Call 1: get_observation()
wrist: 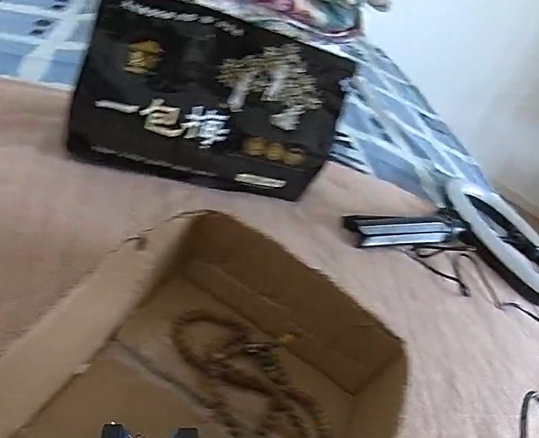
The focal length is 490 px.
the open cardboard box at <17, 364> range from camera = 184 mm
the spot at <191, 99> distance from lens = 399 mm
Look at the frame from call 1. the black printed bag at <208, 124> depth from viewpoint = 415 mm
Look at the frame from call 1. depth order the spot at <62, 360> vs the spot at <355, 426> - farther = the spot at <355, 426>
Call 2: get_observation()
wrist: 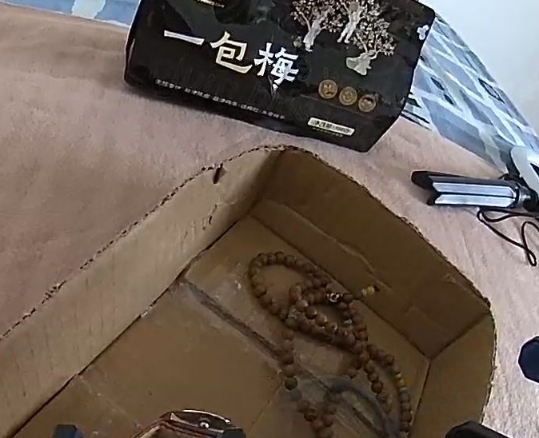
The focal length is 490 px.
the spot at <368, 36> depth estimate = 396 mm
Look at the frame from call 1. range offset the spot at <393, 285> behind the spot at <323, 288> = 157 mm
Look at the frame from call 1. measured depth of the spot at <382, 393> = 287 mm
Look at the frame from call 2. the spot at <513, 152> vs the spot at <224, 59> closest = the spot at <224, 59>
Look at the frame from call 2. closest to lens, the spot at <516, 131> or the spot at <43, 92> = the spot at <43, 92>
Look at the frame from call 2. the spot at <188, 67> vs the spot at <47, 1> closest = the spot at <188, 67>
